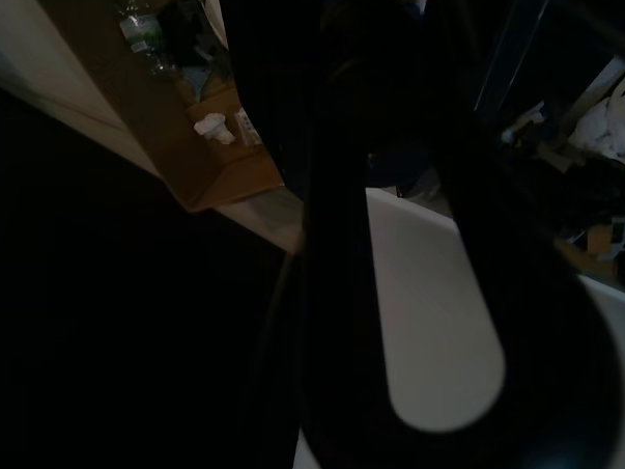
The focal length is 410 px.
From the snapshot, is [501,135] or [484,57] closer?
[484,57]

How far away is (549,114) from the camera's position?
22.86 inches

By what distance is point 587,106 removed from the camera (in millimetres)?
572

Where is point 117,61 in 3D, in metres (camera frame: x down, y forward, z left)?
(-0.211, 0.515, 0.239)

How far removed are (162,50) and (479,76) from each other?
0.569 m

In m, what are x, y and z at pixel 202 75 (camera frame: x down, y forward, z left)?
(-0.222, 0.585, 0.153)

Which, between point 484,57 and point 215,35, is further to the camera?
point 215,35

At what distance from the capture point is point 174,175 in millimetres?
583

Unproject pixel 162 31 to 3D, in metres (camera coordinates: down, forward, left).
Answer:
(-0.257, 0.532, 0.190)

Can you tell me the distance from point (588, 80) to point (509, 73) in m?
0.621

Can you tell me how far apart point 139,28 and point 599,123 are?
2.025 feet

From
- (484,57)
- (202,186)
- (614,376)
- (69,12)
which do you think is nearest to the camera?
(614,376)

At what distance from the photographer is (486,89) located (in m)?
0.069

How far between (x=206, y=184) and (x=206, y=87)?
14.2 cm

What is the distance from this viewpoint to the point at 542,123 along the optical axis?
58.3 cm

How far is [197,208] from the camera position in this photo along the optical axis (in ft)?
2.026

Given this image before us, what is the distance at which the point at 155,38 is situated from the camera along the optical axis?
1.749 ft

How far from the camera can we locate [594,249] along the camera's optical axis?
24.51 inches

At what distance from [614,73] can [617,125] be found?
0.068 metres

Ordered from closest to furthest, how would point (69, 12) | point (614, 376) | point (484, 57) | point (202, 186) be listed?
point (614, 376) < point (484, 57) < point (69, 12) < point (202, 186)

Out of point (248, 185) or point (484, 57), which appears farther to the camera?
point (248, 185)

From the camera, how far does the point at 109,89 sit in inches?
19.60
